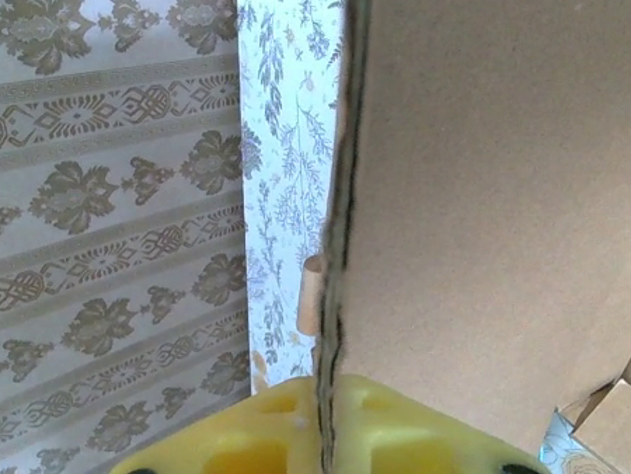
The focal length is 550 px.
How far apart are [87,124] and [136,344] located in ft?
0.799

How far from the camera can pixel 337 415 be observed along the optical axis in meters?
0.073

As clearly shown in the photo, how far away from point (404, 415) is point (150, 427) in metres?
0.634

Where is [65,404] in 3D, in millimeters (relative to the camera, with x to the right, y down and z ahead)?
(-249, 166, 552)

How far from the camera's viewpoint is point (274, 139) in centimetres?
48.9

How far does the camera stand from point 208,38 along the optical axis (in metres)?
0.484

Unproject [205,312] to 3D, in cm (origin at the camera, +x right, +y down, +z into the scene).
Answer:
(-12.4, 8.4, 62.2)

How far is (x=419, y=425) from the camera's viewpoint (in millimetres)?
71

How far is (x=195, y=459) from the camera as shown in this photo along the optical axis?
66mm

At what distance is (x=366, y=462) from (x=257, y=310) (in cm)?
56.3

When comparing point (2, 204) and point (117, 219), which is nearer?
point (2, 204)

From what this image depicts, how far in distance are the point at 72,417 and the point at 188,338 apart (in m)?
0.138

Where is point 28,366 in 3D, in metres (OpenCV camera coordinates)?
(-0.264, 0.119, 0.509)

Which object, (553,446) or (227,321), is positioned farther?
(227,321)

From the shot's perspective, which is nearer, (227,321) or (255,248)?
(255,248)

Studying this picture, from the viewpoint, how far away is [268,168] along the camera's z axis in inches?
20.11

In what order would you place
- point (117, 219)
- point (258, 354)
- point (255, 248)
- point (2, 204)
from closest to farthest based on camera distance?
1. point (2, 204)
2. point (117, 219)
3. point (255, 248)
4. point (258, 354)

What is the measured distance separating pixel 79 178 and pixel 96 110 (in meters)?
0.061

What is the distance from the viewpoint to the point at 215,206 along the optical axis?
0.568 m

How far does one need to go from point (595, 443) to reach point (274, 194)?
33.1 cm

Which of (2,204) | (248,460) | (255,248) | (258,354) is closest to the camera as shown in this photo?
(248,460)

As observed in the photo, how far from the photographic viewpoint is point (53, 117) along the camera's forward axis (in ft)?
1.410

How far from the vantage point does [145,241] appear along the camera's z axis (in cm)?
53.3
